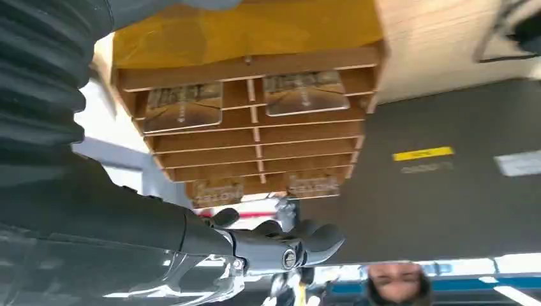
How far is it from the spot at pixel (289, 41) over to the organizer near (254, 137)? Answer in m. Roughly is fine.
approx 0.09 m
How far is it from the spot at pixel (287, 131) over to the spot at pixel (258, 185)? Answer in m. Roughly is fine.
approx 0.08 m
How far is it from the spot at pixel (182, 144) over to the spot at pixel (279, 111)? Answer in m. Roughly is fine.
approx 0.12 m
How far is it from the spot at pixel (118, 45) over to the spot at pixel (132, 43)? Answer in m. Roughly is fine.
approx 0.01 m
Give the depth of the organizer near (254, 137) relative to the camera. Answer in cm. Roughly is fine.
It's about 26 cm away.
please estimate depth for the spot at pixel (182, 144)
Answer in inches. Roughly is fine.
I'd say 10 in.
